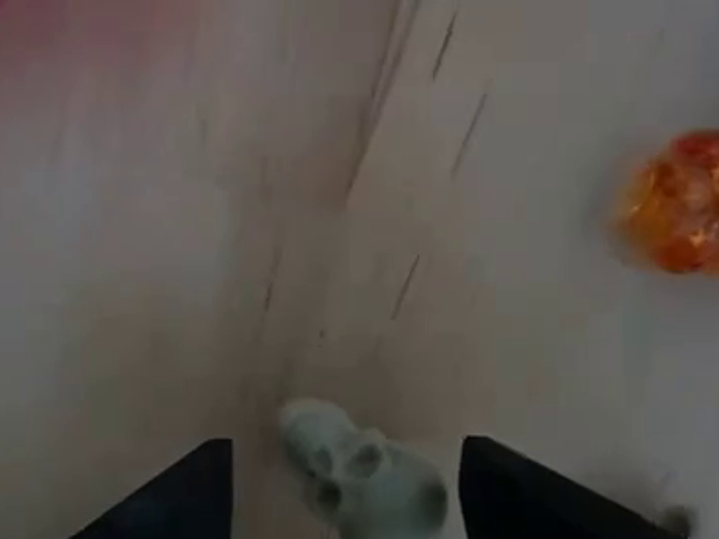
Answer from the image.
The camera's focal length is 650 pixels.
you need to point at the orange Halloween decoration located at (714, 189) - up or down in your camera picture?
a. down b. up
b. up

Tell me the along-axis distance from the gripper's tips to the orange Halloween decoration located at (714, 189). Report lengths in centimetres.
0.9 cm.

My fingers vs the orange Halloween decoration located at (714, 189): how far apart, left to right?
a. right by 5.8 cm b. left by 5.8 cm
a. right by 5.8 cm

